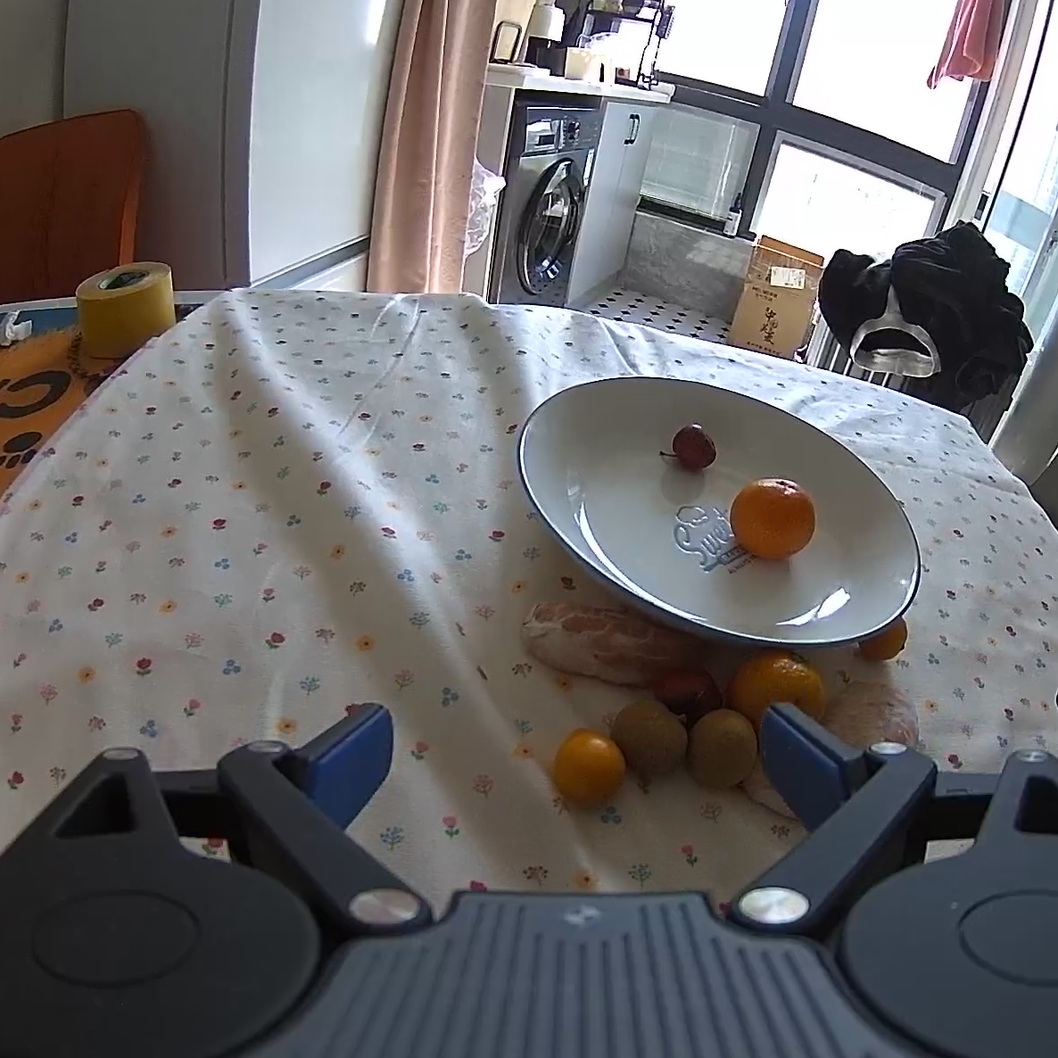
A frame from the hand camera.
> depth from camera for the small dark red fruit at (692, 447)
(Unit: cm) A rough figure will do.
~36cm
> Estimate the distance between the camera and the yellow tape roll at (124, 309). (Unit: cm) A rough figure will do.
~37cm
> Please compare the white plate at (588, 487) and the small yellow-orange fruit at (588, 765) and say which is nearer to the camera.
the small yellow-orange fruit
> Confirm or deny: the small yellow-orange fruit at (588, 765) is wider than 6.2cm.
nope
